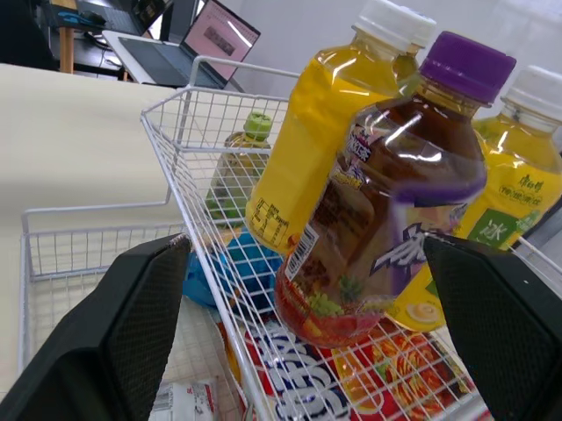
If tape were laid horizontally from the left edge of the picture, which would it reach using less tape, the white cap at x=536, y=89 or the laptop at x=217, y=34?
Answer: The laptop.
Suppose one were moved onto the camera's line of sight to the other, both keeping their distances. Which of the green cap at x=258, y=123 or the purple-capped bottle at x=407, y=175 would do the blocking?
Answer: The purple-capped bottle.
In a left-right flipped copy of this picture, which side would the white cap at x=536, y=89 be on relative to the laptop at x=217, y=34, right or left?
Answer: Left.
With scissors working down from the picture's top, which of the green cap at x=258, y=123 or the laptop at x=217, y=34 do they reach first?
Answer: The laptop.
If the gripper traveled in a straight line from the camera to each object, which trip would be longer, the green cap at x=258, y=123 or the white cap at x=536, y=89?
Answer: The green cap.
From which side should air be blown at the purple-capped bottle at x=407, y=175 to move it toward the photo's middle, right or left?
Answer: Right.
